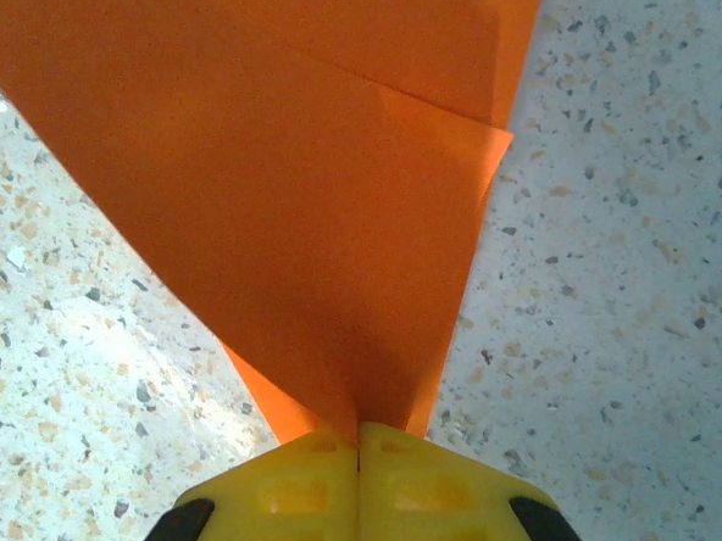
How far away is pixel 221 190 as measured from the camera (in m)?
0.09

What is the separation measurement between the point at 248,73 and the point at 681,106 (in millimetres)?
84

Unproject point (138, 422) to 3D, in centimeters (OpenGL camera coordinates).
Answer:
(-4.6, -3.2, -9.8)

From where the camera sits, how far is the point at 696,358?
9.1 centimetres

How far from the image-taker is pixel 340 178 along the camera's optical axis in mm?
91

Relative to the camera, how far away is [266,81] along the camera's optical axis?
93mm

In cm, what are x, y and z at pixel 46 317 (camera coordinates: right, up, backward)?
(-6.7, -1.0, -9.9)

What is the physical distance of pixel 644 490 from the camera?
0.302ft

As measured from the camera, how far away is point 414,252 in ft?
0.30

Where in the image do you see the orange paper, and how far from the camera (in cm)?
(290, 179), 9.2 cm

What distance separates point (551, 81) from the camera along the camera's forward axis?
0.306ft

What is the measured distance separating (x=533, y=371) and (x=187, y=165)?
79 mm

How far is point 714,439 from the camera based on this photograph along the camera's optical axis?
0.299 ft

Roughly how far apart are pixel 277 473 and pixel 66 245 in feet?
0.22
